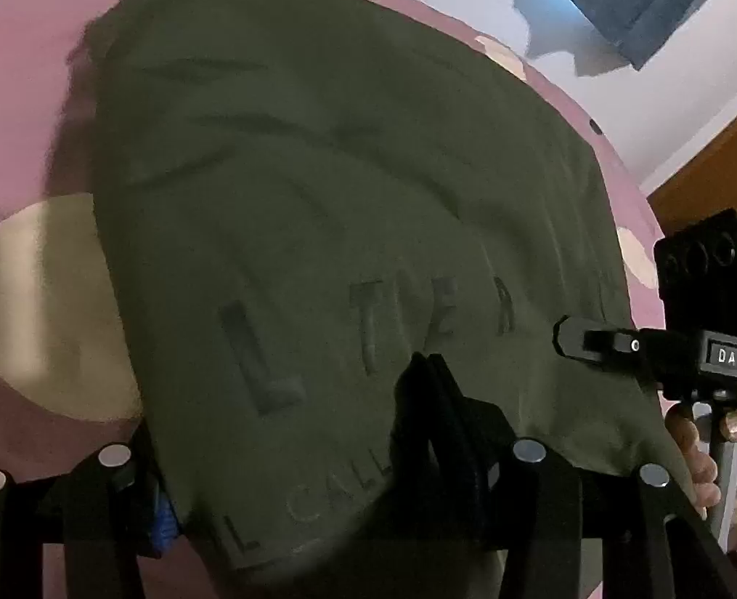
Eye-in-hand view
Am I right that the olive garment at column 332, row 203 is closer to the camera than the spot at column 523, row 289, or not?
Yep.
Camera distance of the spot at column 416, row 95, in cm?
About 15.6 centimeters.
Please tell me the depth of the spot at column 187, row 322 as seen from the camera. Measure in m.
About 0.093 meters.
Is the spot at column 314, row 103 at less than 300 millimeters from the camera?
Yep.
